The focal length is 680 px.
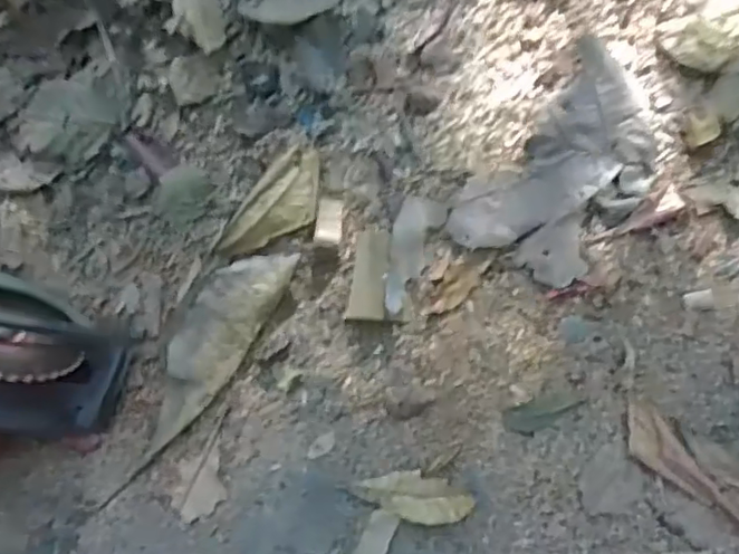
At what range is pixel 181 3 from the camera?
78.2 centimetres

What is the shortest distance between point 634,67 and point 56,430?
76.1 cm

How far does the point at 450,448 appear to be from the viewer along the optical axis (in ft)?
2.40

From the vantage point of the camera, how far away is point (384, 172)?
2.525ft

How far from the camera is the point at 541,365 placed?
0.75 metres

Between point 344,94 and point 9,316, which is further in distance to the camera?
point 344,94

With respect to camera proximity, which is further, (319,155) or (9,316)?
(319,155)

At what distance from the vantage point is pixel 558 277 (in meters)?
0.75

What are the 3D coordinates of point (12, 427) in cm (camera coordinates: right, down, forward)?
(-37.2, 15.7, 70.4)

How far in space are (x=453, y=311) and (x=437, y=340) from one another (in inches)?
1.48

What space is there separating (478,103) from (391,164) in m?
0.12

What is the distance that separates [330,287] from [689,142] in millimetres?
437

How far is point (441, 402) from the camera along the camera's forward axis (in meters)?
0.73

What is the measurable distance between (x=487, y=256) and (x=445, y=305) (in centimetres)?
7.3

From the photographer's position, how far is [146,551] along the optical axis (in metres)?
0.74

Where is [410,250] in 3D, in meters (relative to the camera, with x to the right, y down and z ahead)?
(0.045, -0.029, 0.747)

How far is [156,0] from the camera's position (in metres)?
0.78

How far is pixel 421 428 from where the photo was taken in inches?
28.87

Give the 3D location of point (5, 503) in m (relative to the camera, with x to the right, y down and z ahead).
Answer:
(-0.403, 0.250, 0.746)

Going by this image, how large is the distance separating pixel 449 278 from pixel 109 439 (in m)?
0.42
